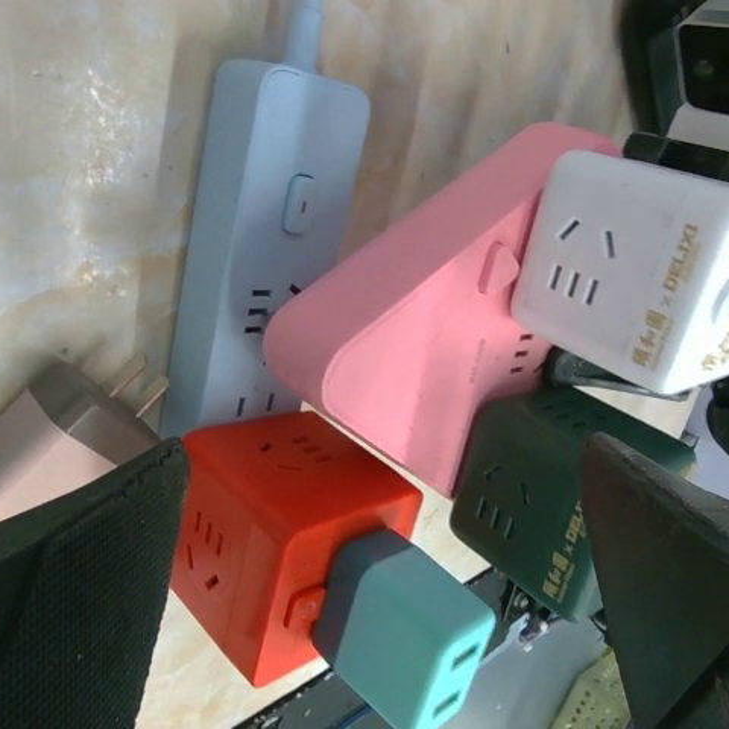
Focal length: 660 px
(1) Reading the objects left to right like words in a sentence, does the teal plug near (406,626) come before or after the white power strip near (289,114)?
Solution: after
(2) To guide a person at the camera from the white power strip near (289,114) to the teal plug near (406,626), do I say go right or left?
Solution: right
